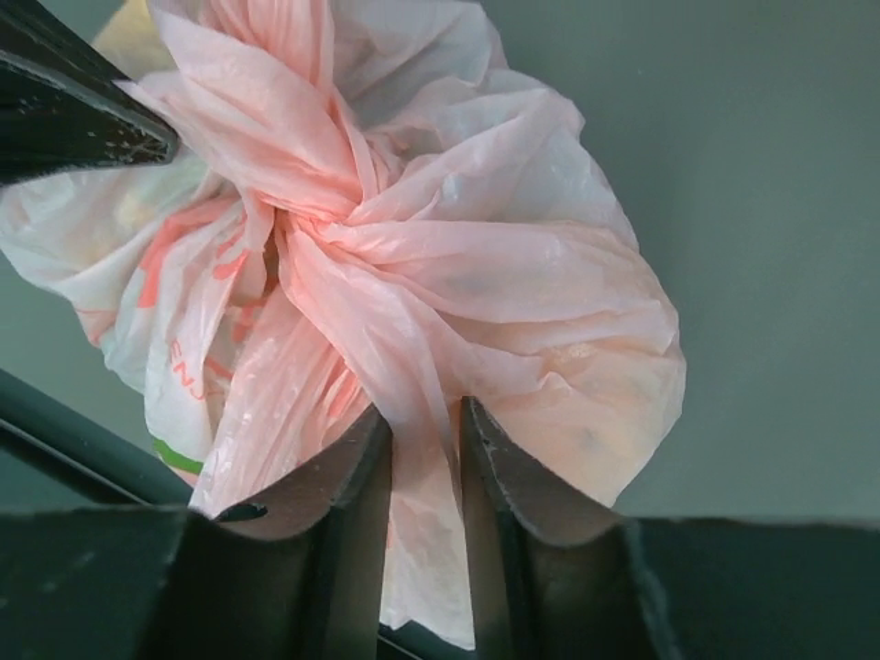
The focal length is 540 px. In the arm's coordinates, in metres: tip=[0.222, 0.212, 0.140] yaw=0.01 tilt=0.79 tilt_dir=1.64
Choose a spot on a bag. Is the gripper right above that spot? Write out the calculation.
Bag: pixel (382, 223)
Going straight down, the gripper lands at: (431, 409)
Error right in the image ≈ -0.012 m
Error up in the image ≈ 0.050 m
Image right, in the arm's axes = (cos(yaw), sin(yaw)) = (cos(0.01), sin(0.01)) = (1.000, 0.010)
Image up, in the arm's axes = (-sin(yaw), cos(yaw)) = (-0.010, 1.000)
Move = error right * image right + error up * image up = -0.012 * (1.000, 0.010) + 0.050 * (-0.010, 1.000) = (-0.013, 0.050) m
Target = tip + move = (0.222, 0.212) + (-0.013, 0.050) = (0.209, 0.262) m
Length of the move = sqrt((-0.013)^2 + 0.050^2) = 0.052 m
Lined up (within 0.02 m)? 0.052 >= 0.02, so no
